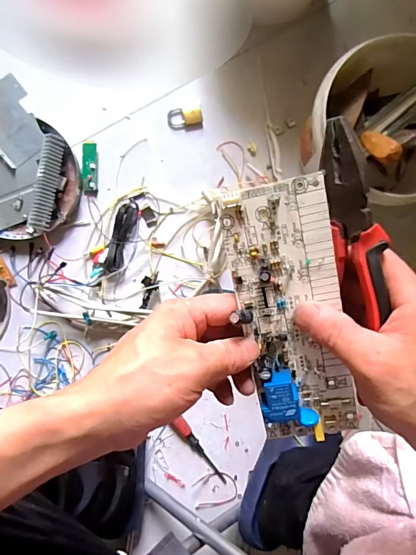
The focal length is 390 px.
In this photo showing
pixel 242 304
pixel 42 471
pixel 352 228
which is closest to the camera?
pixel 42 471

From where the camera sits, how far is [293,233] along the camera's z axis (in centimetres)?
26.0

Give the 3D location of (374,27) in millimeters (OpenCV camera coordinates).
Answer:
(303, -455, 727)

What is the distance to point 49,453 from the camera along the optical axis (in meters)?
0.221

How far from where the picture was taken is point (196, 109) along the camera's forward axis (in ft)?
2.235

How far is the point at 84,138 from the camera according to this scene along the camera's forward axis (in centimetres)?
66.8

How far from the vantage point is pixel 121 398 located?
22.2 centimetres

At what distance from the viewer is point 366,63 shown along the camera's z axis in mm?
618

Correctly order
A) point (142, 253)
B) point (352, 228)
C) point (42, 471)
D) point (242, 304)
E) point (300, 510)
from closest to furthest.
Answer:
point (42, 471), point (352, 228), point (242, 304), point (300, 510), point (142, 253)

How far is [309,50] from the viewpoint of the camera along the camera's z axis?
0.702m

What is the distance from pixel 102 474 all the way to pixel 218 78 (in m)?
0.646

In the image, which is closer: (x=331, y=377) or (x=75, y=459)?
(x=75, y=459)

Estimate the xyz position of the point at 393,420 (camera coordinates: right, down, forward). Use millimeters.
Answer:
(114, 87, 239)

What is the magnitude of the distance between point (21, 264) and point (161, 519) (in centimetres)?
51.5

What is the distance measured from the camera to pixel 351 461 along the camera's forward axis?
1.506ft

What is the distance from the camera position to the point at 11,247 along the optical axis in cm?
66.2

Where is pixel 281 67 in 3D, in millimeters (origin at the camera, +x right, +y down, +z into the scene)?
(128, -367, 695)

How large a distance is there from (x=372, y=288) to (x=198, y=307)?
112mm

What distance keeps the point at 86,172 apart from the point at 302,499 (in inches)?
23.95

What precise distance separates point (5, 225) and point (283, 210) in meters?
0.562

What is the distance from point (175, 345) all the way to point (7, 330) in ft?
1.776

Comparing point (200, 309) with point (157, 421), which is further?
point (200, 309)

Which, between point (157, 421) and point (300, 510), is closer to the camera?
point (157, 421)
